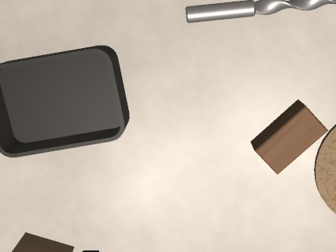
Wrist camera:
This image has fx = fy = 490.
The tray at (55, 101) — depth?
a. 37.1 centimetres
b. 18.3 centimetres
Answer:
a
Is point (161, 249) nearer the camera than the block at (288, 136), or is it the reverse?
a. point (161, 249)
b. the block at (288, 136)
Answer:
b
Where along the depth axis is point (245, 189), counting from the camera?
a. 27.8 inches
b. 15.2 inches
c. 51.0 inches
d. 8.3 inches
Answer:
b
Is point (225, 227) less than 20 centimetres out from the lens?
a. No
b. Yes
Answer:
a
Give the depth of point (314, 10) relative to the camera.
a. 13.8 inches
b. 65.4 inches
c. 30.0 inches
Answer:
a
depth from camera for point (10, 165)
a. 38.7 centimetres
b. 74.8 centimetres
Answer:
a
